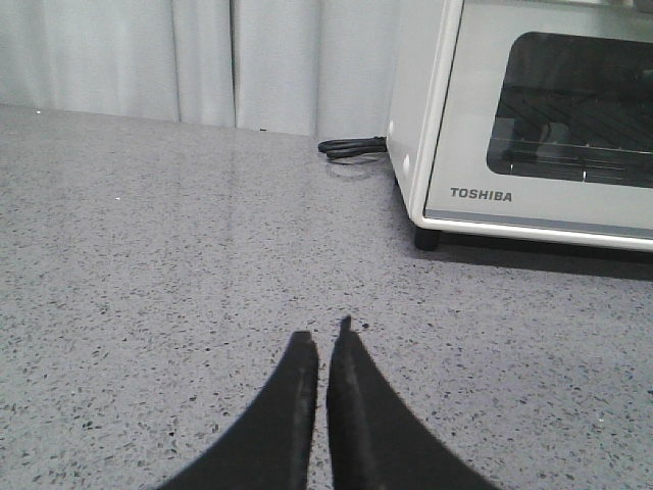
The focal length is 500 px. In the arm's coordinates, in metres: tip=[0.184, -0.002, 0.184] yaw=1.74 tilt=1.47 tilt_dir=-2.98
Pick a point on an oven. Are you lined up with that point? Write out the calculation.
Oven: at (484, 137)
Spot straight below the gripper: below the picture
Error right in the picture ≈ 0.101 m
Error up in the picture ≈ 0.215 m
Picture right, in the arm's axes = (cos(yaw), sin(yaw)) = (cos(1.74), sin(1.74)) = (-0.168, 0.986)
Picture up, in the arm's axes = (-sin(yaw), cos(yaw)) = (-0.986, -0.168)
Move = error right × picture right + error up × picture up = 0.101 × (-0.168, 0.986) + 0.215 × (-0.986, -0.168) = (-0.229, 0.063) m
Goal = tip + move = (0.184, -0.002) + (-0.229, 0.063) = (-0.045, 0.061) m
Length of the move = √((-0.229)² + 0.063²) = 0.238 m
Lined up (within 0.02 m)? 0.238 ≥ 0.02, so no
